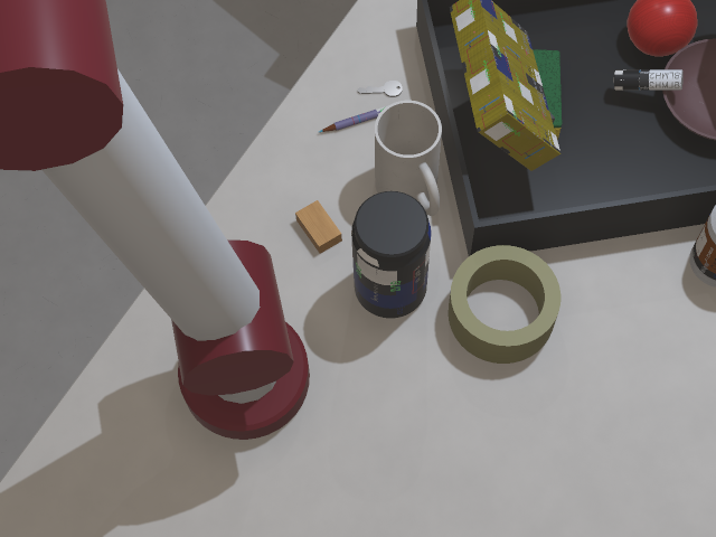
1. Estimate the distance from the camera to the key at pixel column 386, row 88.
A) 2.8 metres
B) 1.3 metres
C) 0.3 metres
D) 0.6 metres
B
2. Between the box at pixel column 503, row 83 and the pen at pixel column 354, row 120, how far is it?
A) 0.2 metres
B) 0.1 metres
A
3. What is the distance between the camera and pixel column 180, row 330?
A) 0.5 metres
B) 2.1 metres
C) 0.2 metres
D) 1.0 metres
D
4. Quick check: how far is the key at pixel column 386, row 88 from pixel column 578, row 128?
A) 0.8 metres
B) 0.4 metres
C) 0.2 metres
C
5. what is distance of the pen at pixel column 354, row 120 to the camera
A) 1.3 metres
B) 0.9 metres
A
